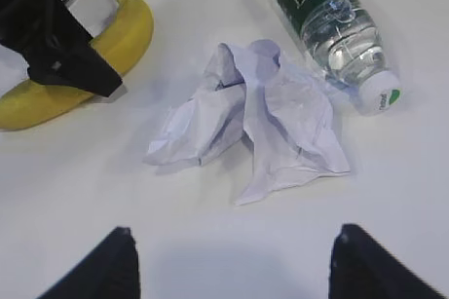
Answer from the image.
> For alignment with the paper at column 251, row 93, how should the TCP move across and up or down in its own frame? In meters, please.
right: 0.019m; down: 0.041m
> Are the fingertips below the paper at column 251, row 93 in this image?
yes
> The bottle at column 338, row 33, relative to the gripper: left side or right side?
right
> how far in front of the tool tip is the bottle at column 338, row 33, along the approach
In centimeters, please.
29.6cm
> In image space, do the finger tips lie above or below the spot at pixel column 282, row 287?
above
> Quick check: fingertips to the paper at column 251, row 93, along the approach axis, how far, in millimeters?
231mm
